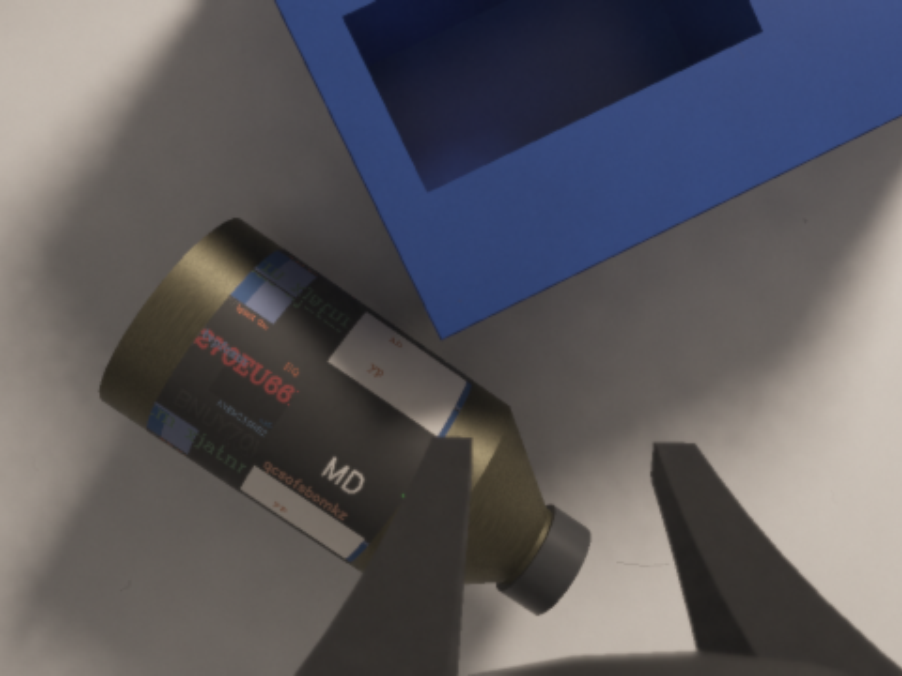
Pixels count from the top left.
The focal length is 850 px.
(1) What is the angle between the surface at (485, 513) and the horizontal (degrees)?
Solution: 37 degrees
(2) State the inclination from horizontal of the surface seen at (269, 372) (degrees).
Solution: 11 degrees
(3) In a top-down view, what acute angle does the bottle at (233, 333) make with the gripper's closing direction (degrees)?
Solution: 34 degrees
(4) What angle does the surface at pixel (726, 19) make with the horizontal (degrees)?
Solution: 90 degrees
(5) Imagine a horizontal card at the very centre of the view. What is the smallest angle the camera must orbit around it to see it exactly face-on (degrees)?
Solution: 4 degrees
